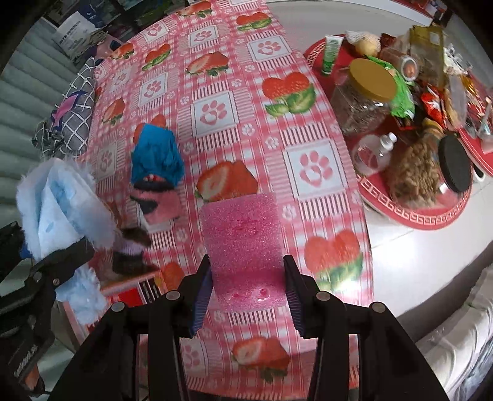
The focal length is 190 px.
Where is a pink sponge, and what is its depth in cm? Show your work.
Location: (243, 243)
Endpoints: (210, 260), (281, 249)
Size in the image = √((281 − 210)² + (260 − 249)²) = 72 px
Physical size ≈ 4.1 cm
Distance from the camera = focal length × physical size / size in the image = 190 × 4.1 / 72 = 10.8 cm
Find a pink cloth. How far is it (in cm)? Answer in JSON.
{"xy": [160, 203], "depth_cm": 22.2}
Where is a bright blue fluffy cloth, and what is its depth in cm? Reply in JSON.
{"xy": [157, 154], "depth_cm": 22.9}
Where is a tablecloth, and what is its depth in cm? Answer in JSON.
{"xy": [215, 62], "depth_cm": 27.3}
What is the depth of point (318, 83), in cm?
22.6
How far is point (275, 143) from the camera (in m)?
0.244
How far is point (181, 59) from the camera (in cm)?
28.9
